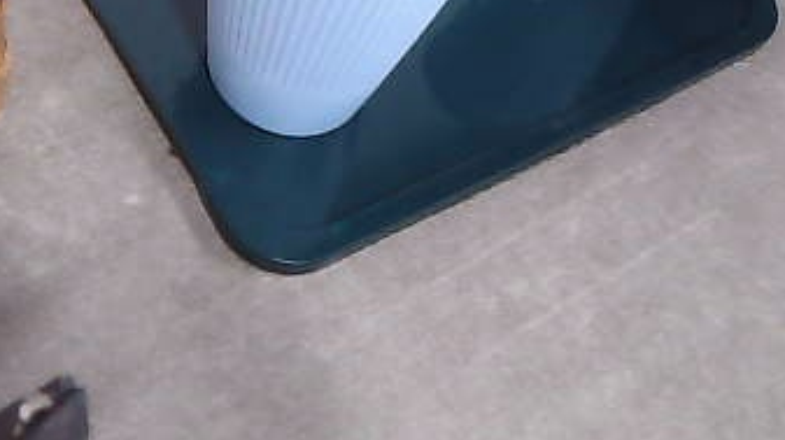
Check the distance from my fingertips to the dark tray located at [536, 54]. Report lengths in centimeters.
Roughly 29.9 cm
